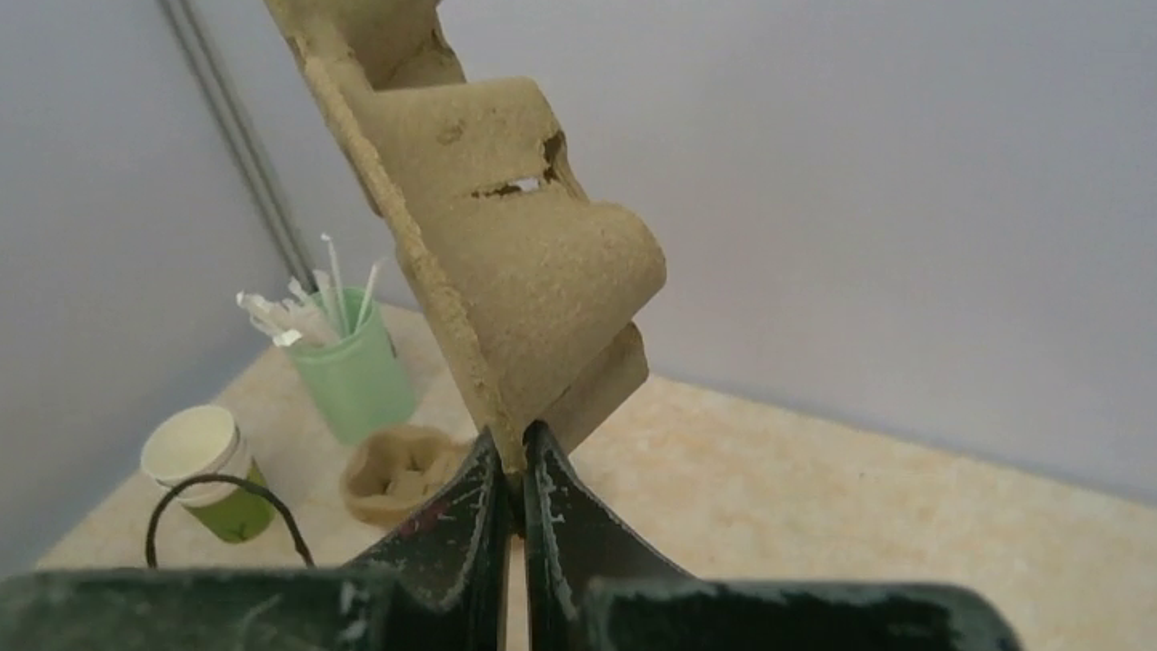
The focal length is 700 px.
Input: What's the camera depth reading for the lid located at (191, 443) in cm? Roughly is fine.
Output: 67 centimeters.
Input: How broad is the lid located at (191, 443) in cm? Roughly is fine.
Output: 9 centimeters.
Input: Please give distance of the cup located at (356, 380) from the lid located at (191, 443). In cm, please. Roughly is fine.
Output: 17 centimeters.
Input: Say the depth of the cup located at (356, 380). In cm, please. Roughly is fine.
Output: 74 centimeters.
